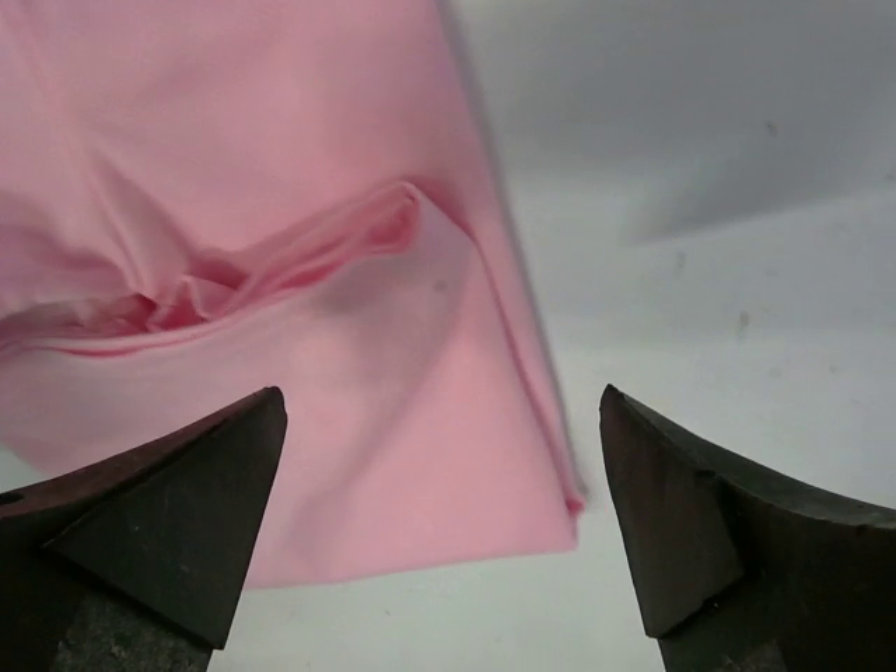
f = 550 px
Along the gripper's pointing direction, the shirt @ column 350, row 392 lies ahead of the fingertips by 4.2 centimeters.
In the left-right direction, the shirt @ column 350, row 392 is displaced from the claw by 3.9 centimeters left.
